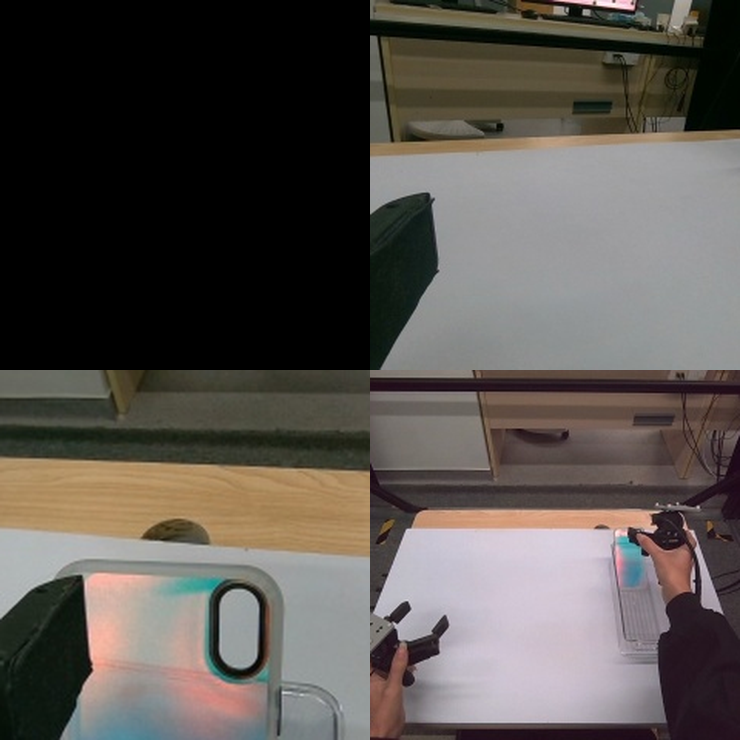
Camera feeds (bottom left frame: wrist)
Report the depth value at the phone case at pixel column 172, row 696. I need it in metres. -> 0.135 m, roughly.
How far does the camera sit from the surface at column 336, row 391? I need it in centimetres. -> Around 143.6 cm.
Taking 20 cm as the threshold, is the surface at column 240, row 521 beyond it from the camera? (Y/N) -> Y.
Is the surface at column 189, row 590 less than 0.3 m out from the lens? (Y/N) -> Y.
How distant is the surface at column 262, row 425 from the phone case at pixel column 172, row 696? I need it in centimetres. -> The distance is about 133.9 cm.
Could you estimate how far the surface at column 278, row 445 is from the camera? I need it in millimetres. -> Roughly 1306 mm.
